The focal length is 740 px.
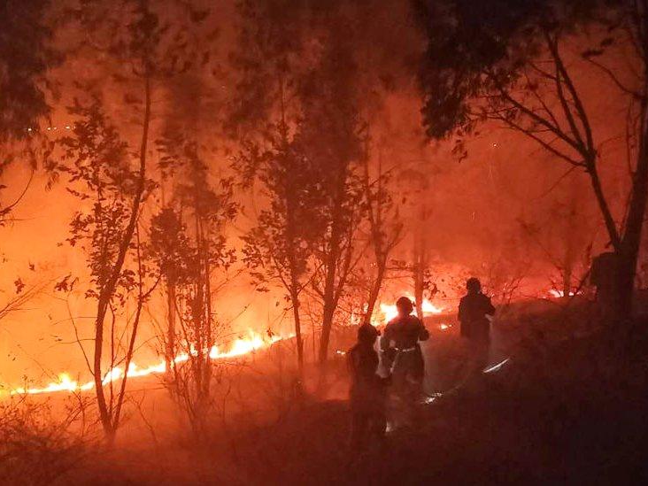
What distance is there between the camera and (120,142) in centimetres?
1475

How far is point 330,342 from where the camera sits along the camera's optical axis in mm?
21534

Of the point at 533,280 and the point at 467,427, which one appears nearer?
the point at 467,427

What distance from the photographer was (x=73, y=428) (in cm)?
1708

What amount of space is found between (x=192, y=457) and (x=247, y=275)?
15210 mm

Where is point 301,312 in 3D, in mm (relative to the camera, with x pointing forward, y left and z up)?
(25448, 772, -2391)

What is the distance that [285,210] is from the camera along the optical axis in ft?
55.9

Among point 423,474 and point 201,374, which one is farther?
point 201,374

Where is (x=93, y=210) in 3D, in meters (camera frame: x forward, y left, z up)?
(14.63, 4.55, 0.65)

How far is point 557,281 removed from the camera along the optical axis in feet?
110

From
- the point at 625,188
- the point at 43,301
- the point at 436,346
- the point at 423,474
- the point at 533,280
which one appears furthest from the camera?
the point at 533,280

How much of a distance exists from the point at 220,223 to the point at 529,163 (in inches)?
766

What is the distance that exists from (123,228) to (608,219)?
371 inches

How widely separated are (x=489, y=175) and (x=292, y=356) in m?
16.7

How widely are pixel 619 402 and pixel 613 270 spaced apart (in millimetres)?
5185

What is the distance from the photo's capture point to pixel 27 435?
11447 millimetres

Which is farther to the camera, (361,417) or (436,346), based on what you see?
(436,346)

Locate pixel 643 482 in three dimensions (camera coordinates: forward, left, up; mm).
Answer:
(7162, -3059, -2292)

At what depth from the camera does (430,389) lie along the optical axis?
13094mm

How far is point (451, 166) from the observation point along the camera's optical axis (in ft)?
96.1

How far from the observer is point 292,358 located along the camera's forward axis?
20.7 m

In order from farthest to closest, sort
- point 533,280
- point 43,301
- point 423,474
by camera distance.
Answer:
point 533,280, point 43,301, point 423,474

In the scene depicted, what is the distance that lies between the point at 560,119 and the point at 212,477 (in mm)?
19891
